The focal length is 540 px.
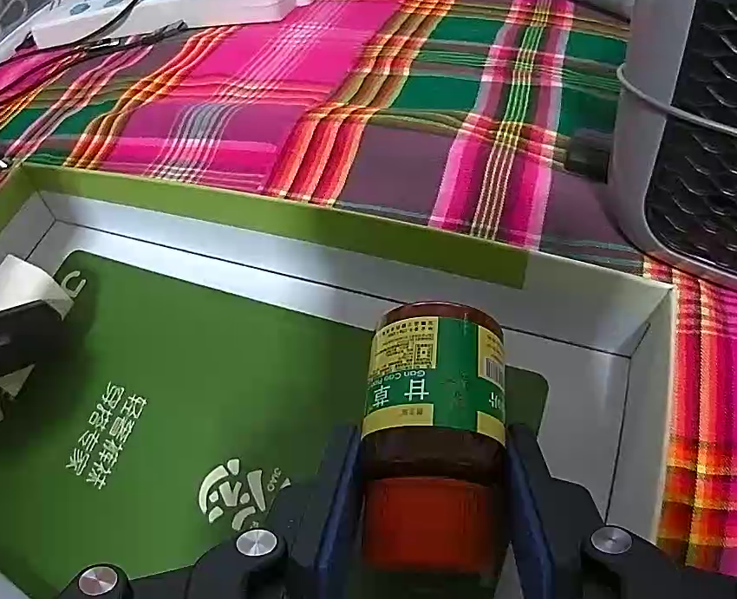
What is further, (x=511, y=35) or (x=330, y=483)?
(x=511, y=35)

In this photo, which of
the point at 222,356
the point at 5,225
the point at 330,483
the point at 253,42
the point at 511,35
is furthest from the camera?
the point at 253,42

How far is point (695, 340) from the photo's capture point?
141mm

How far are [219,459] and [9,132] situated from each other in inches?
11.45

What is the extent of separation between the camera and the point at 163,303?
0.566 feet

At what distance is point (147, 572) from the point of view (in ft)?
0.399

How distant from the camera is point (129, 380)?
0.157 m

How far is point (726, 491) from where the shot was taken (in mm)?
113

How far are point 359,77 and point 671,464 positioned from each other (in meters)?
0.220

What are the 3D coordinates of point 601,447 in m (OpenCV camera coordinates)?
(0.060, 0.039, 0.126)

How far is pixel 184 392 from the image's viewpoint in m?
0.152

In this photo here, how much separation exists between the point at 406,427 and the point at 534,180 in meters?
0.118

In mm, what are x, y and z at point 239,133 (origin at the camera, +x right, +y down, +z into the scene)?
(-57, -71, 220)

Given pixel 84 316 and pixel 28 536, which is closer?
pixel 28 536

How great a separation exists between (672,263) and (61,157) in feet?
0.935

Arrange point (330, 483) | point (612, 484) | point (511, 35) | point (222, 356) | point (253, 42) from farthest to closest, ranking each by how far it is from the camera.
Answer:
point (253, 42)
point (511, 35)
point (222, 356)
point (612, 484)
point (330, 483)

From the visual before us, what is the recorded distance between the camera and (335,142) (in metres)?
0.206

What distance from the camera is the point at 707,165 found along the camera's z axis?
0.386 feet

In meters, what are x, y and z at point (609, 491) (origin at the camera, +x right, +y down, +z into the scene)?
(0.060, 0.049, 0.118)

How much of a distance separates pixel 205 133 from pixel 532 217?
0.481 feet

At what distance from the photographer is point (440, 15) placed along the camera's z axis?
291mm

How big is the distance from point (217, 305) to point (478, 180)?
0.332 feet
